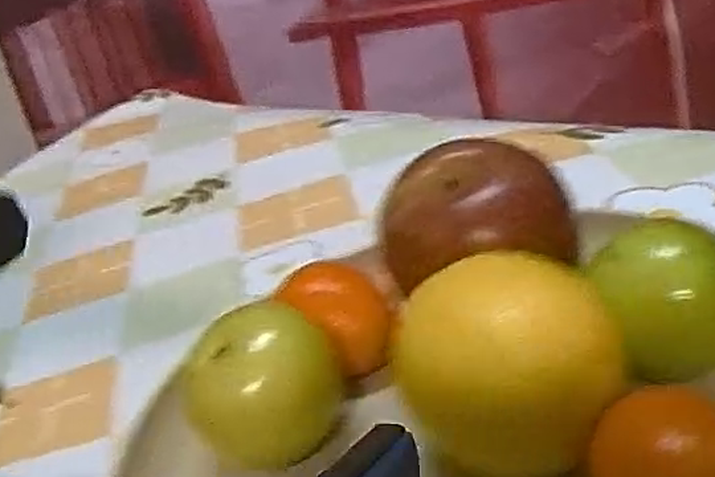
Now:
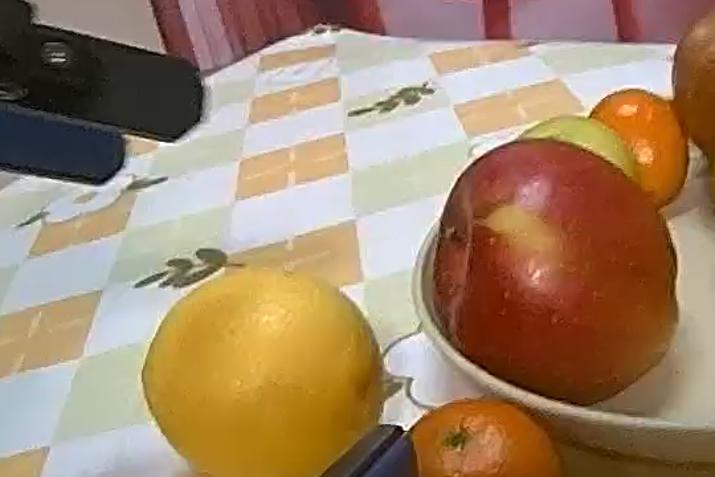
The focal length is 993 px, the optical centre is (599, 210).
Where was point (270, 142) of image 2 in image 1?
[67, 247]
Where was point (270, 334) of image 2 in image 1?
out of view
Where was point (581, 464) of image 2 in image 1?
out of view
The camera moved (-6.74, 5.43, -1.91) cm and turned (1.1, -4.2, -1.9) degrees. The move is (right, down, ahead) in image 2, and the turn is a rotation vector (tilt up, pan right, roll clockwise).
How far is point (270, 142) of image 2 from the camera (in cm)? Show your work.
Same point in image 1: (67, 247)
Lens distortion: too large to triangulate
Depth ≈ 49.3 cm
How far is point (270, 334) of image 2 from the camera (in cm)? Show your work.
Same point in image 1: out of view, so can't triangulate
Depth ≈ 21.9 cm
